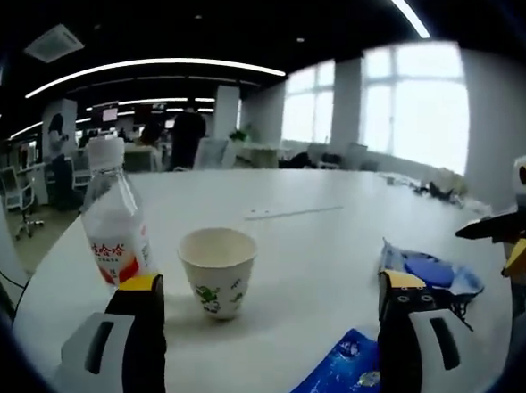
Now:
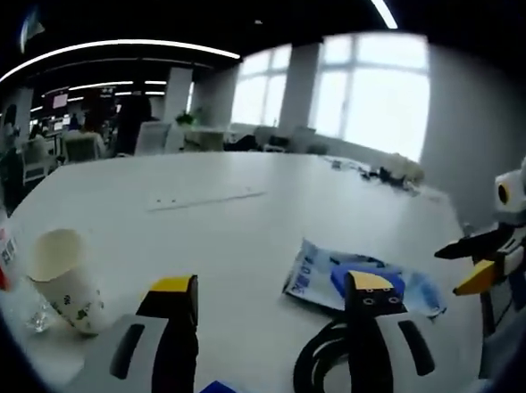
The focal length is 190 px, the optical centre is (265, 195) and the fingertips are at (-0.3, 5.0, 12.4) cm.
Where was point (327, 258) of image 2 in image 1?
[399, 254]
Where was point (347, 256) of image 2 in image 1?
[413, 253]
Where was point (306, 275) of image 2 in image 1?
[390, 264]
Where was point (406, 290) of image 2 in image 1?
[454, 278]
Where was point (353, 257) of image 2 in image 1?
[416, 254]
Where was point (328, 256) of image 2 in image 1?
[399, 252]
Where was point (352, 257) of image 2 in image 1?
[416, 254]
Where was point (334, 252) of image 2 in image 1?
[404, 250]
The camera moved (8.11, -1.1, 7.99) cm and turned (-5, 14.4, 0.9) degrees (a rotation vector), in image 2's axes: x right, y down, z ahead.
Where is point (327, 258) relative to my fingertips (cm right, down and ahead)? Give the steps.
In image 1: (399, 254)
Lens distortion: too large to triangulate
Depth by eye ≈ 24.3 cm
Right of the camera ≈ 8.5 cm
Down from the camera ≈ 8.7 cm
From the fingertips = (right, down, depth) − fingertips = (8.5, 8.7, 24.3) − (-0.3, 5.0, 12.4) = (8.8, 3.7, 11.9) cm
Would the fingertips close on that exact spot? no
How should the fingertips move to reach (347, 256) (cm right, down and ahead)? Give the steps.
In image 1: (413, 253)
Lens distortion: too large to triangulate
Depth by eye ≈ 25.0 cm
Right of the camera ≈ 12.0 cm
Down from the camera ≈ 8.9 cm
From the fingertips = (right, down, depth) − fingertips = (12.0, 8.9, 25.0) − (-0.3, 5.0, 12.4) = (12.3, 3.9, 12.6) cm
Would the fingertips close on that exact spot? no
